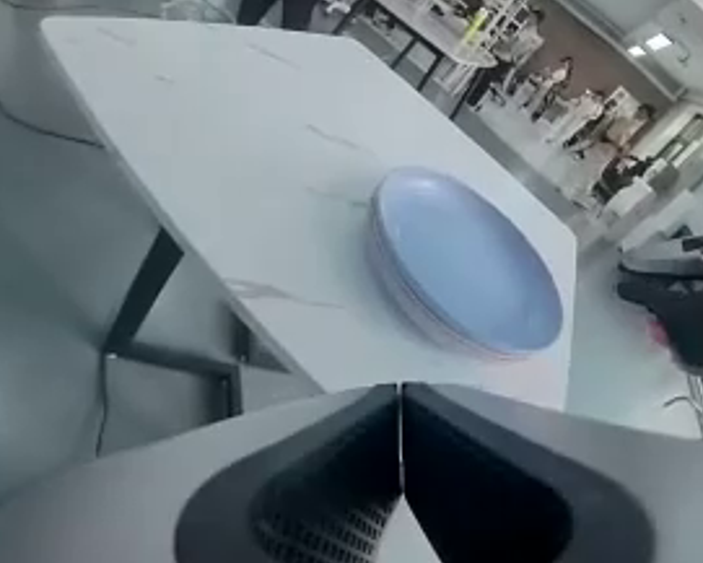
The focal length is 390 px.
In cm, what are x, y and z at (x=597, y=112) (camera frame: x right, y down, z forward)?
(302.8, -197.2, 394.2)

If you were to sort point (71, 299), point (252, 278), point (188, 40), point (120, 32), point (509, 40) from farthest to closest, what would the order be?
point (509, 40) → point (71, 299) → point (188, 40) → point (120, 32) → point (252, 278)

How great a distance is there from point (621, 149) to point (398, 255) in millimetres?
5173

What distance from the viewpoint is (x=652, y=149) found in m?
3.893

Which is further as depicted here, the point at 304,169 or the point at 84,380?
the point at 84,380

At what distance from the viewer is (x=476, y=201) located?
493 millimetres

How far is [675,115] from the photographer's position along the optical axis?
12.055 feet

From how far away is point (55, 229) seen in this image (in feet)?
3.534

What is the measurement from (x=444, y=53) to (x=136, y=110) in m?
1.568

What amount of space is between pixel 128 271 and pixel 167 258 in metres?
0.640

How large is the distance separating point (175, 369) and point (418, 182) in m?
0.929

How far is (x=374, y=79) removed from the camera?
0.728 meters

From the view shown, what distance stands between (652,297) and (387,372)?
25.0 cm

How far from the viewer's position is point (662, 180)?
12.596 feet

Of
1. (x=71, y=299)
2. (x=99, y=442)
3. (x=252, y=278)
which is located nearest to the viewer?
(x=252, y=278)

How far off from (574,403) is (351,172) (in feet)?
6.552

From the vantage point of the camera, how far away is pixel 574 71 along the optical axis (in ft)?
13.147

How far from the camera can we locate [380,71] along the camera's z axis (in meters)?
0.778

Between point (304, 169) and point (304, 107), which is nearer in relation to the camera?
point (304, 169)

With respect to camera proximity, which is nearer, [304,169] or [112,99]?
[112,99]

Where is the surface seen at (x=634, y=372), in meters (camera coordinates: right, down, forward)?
(1.929, 0.716, 2.378)

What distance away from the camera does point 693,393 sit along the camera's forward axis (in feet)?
8.360

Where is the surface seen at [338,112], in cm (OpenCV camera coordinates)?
(-2.3, -25.0, 55.0)
